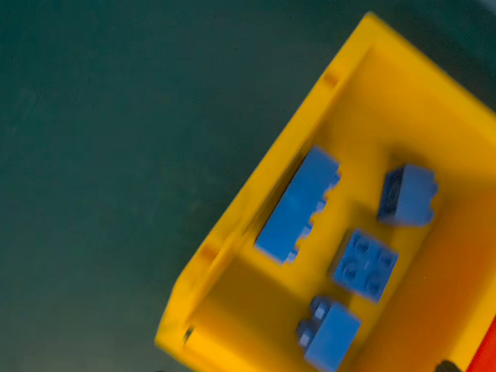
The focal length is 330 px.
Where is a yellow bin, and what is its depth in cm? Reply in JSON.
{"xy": [444, 125], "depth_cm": 17.0}
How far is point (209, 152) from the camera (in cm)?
21.7
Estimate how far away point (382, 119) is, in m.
0.20
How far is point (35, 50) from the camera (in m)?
0.21
